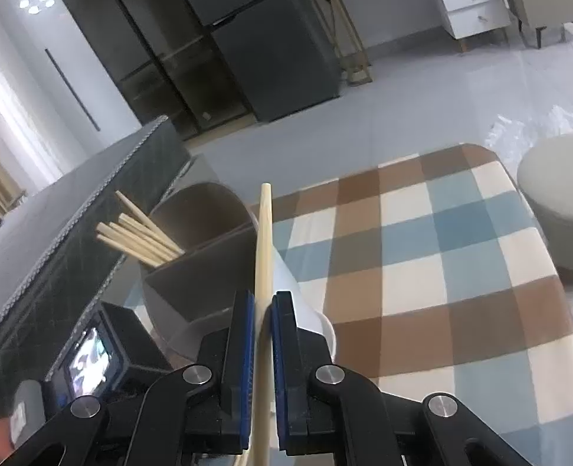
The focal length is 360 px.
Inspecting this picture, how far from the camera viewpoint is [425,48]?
1.859 metres

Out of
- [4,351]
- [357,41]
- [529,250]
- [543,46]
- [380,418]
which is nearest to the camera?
[380,418]

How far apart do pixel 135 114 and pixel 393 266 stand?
2.350 meters

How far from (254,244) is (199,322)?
73 mm

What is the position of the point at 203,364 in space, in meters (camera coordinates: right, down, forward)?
(-0.020, 0.032, 0.083)

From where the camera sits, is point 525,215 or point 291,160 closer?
point 525,215

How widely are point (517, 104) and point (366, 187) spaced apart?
1.023 meters

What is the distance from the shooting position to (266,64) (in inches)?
69.46

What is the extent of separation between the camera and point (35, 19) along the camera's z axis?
5.915 feet

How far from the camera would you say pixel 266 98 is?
1.910m

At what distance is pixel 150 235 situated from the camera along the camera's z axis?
28.8 centimetres

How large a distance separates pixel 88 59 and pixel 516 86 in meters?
2.491

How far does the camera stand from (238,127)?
7.104 ft

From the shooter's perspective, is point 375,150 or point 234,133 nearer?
point 375,150

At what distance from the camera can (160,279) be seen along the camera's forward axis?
283 mm

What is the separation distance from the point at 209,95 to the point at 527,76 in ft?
5.753

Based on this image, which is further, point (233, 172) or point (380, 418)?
point (233, 172)

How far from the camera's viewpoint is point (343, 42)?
1.985m

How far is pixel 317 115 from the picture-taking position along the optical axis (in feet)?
5.900

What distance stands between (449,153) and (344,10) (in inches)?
68.40

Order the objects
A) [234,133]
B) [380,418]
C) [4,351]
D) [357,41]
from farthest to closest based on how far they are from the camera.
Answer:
[234,133] > [357,41] > [4,351] > [380,418]

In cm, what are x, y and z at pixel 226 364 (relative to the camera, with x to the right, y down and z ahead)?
(-1.4, 3.2, 8.4)

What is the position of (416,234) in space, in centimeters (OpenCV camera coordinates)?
(14.4, 0.3, 38.7)
